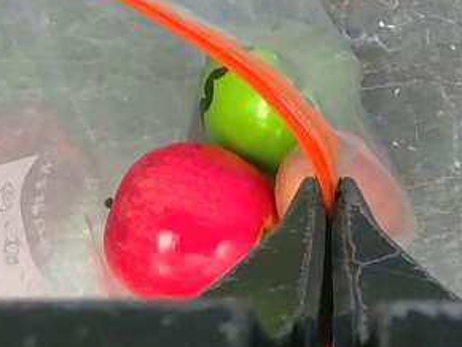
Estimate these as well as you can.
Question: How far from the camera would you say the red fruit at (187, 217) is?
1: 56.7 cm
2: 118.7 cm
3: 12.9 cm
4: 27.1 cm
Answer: 4

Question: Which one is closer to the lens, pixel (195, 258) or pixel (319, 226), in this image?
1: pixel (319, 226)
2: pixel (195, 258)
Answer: 1

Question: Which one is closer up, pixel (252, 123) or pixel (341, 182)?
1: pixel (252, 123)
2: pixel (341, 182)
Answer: 2

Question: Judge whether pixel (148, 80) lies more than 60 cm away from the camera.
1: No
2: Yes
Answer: 1

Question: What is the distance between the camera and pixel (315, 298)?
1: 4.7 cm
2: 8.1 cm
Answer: 2

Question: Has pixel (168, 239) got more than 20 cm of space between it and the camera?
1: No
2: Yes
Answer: 2

